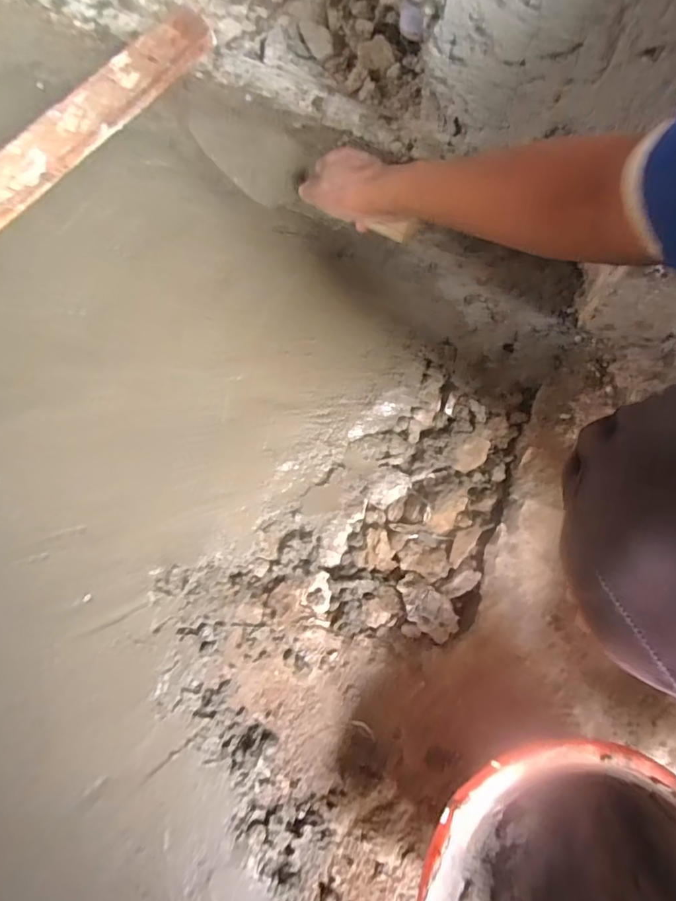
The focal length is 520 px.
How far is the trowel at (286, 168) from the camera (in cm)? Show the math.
Edge pixels: (210, 109), (397, 243)
True span ≈ 27.4 cm
Apparent span = √((397 - 210)² + (243 - 109)²) = 230 px
Distance from the camera = focal length · true span / apparent span = 520 · 27.4 / 230 = 61.9 cm
